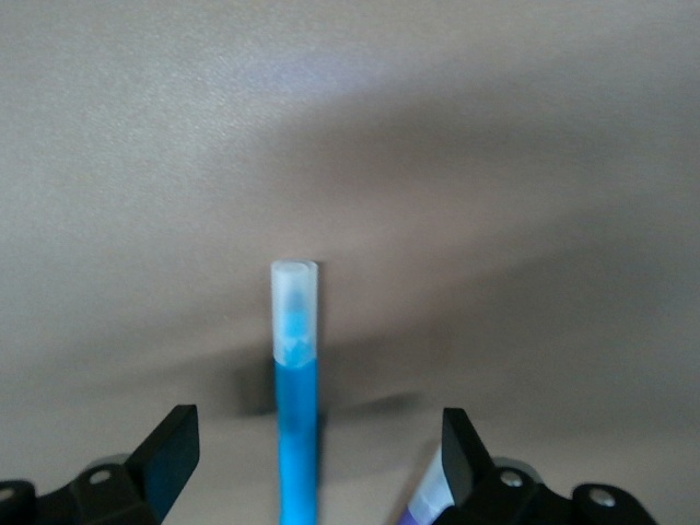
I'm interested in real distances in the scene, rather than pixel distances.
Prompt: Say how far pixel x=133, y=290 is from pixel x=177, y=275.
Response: 1.8 centimetres

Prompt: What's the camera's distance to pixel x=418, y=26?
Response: 12.4 centimetres

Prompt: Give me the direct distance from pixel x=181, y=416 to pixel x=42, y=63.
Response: 12.0 centimetres

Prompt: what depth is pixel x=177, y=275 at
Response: 15.1 centimetres

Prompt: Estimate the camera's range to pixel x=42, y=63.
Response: 13.1 centimetres

